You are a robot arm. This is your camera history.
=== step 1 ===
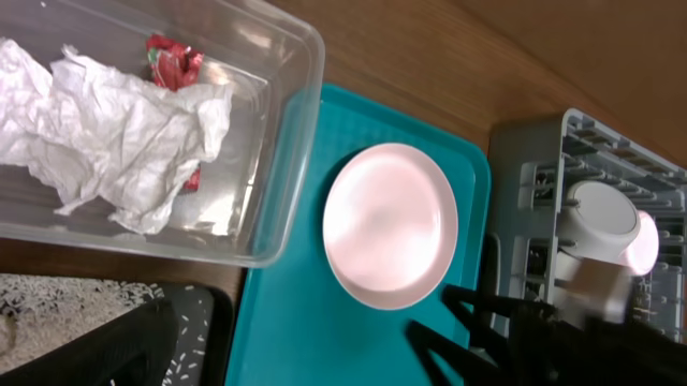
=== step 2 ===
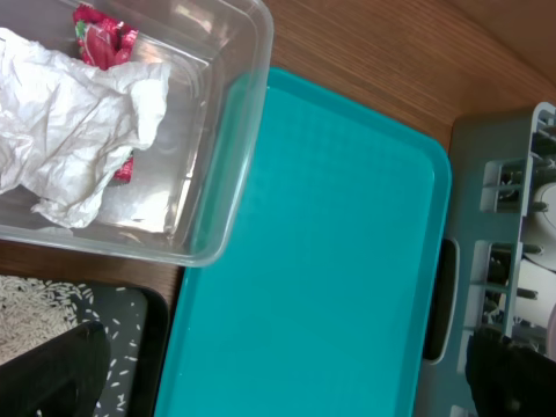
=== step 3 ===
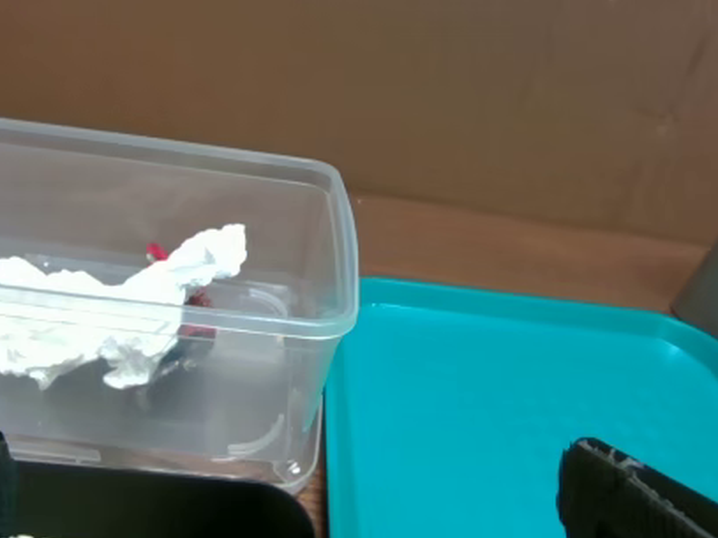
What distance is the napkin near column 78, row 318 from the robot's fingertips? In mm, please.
162mm
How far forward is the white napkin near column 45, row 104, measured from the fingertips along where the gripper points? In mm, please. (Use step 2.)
180mm
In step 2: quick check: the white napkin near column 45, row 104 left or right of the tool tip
left
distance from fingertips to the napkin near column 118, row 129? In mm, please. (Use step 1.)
242mm
